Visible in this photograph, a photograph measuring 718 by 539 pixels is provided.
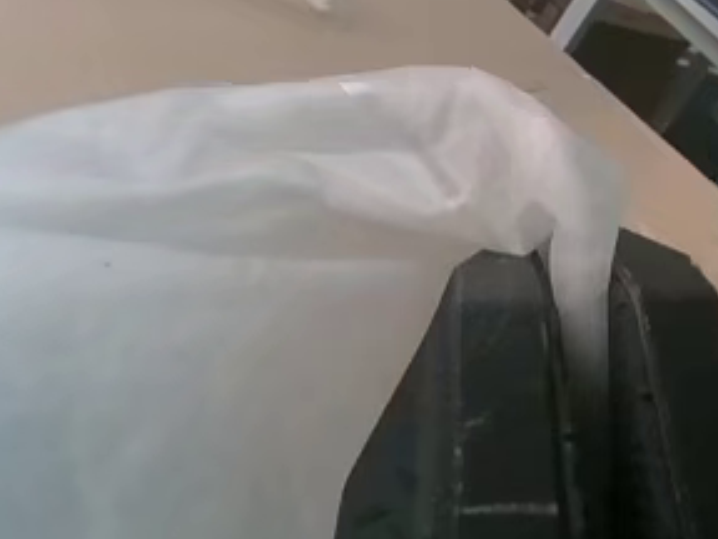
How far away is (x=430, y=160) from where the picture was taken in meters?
0.104

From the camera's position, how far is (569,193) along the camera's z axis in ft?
0.286

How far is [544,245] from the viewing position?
0.085 metres

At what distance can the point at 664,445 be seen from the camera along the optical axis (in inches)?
2.51

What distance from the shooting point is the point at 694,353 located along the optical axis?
0.228ft

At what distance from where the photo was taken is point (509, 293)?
0.258 feet

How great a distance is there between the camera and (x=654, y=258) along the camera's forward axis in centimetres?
8.1

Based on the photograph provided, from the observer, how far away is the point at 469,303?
0.255 feet
